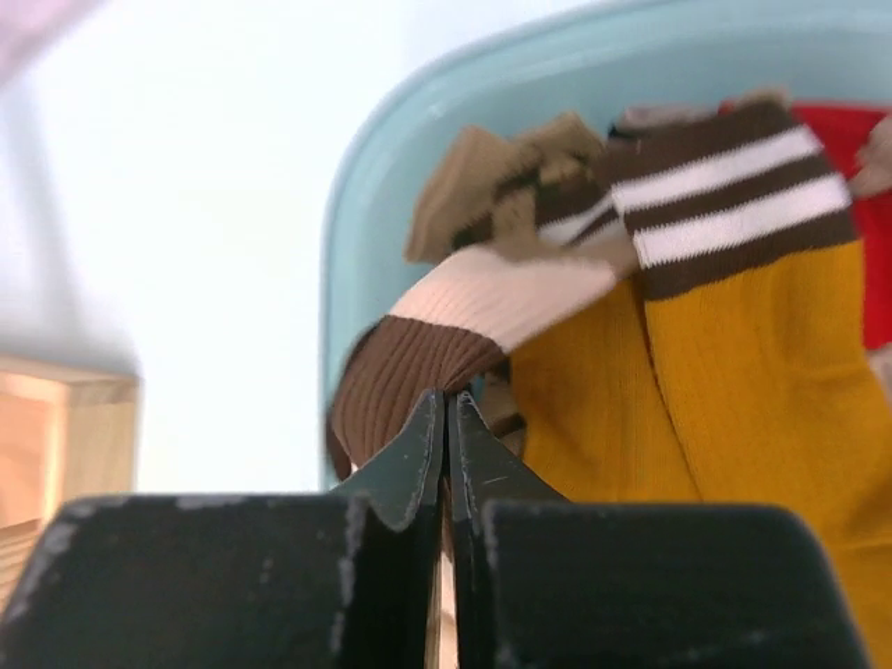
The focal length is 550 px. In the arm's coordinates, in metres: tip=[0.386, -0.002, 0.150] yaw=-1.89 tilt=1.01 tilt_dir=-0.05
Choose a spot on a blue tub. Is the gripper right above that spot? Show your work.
Blue tub: at (602, 59)
Where the gripper would land: (506, 393)
Error right in the image ~ 0.035 m
Error up in the image ~ 0.122 m
Image right, in the arm's axes = (cos(yaw), sin(yaw)) = (cos(-1.89), sin(-1.89)) = (-0.314, -0.949)
Image up, in the arm's axes = (-sin(yaw), cos(yaw)) = (0.949, -0.314)
Move = error right * image right + error up * image up = 0.035 * (-0.314, -0.949) + 0.122 * (0.949, -0.314) = (0.105, -0.072) m
Goal = tip + move = (0.386, -0.002) + (0.105, -0.072) = (0.491, -0.074) m
Distance to move = sqrt(0.105**2 + (-0.072)**2) = 0.127 m
Lined up (within 0.02 m)? 0.127 >= 0.02, so no
